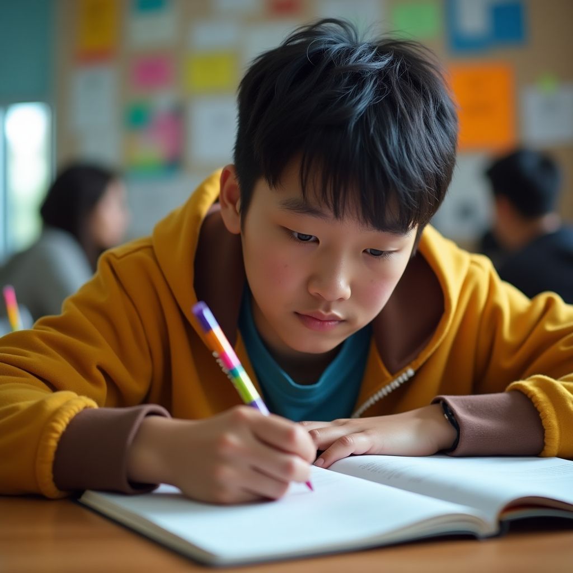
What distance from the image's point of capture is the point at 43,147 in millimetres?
3803

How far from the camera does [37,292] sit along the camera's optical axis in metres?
2.42

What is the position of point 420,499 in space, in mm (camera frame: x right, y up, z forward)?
(100, -158, 570)

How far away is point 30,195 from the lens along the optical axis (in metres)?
3.91

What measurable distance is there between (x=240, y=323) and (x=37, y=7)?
3.15 m

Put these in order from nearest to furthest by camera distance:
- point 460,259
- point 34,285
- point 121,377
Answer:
point 121,377
point 460,259
point 34,285

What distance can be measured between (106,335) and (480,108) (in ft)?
7.98

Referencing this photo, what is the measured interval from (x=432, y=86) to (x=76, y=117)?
3030 mm

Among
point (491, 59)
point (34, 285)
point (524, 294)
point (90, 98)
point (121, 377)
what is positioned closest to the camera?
point (121, 377)

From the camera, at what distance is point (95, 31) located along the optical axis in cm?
359

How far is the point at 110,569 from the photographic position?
1.56ft

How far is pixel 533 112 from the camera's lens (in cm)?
297

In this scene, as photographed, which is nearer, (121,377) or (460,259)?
(121,377)

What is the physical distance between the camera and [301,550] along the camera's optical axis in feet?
1.59

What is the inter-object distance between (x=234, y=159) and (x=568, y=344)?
48 centimetres

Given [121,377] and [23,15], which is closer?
[121,377]

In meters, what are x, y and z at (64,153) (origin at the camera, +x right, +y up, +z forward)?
(-1.07, 0.64, 3.69)

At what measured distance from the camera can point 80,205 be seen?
9.48 ft

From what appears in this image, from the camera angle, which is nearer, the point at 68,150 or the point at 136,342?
the point at 136,342

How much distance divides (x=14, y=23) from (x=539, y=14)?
7.90 ft

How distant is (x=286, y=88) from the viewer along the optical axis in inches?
34.1

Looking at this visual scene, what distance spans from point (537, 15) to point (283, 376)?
2506 millimetres

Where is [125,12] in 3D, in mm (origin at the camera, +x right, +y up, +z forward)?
(-746, 1268, 3547)
